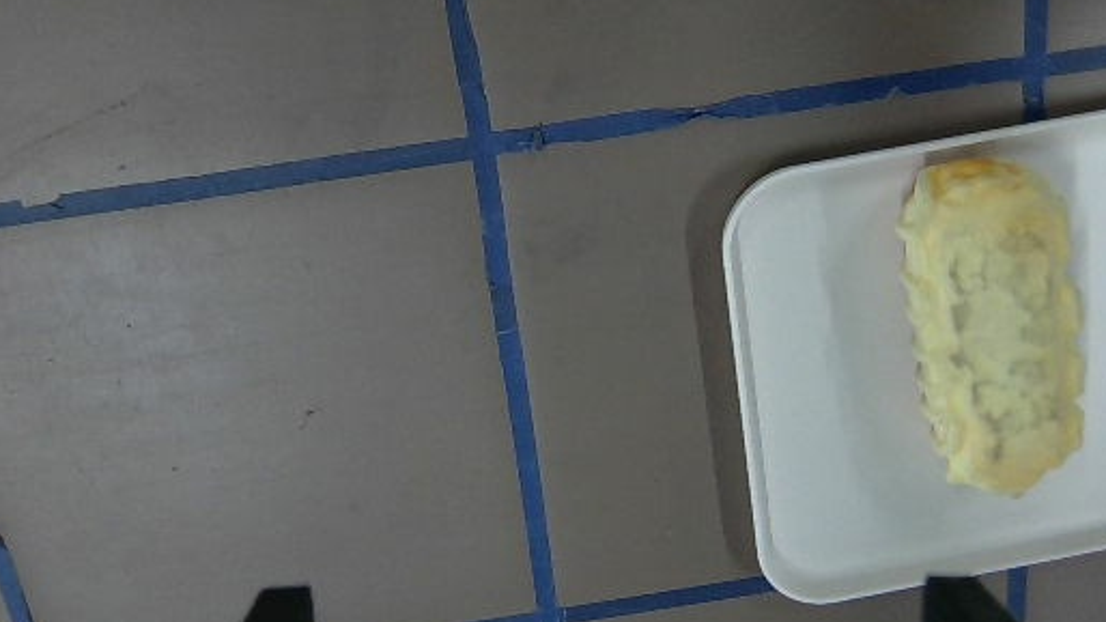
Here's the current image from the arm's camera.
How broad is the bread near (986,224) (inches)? Somewhere near 2.6 inches.
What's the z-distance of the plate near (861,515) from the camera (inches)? I'd estimate 19.0 inches.
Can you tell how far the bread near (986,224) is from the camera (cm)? I'd estimate 40.1 centimeters.
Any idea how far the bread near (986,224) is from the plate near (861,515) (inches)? Around 6.5 inches, point to point.
